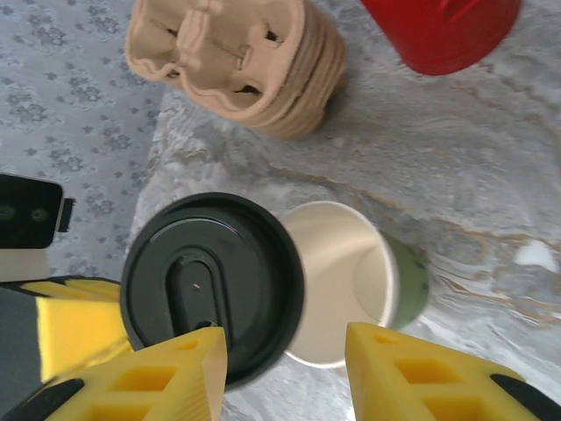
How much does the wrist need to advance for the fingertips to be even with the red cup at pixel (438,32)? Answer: 183 millimeters.
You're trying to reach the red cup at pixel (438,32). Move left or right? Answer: Right.
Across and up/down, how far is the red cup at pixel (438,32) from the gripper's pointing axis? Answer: 103 millimeters to the right, then 83 millimeters up.
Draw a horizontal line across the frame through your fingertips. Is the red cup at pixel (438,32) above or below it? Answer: Above.
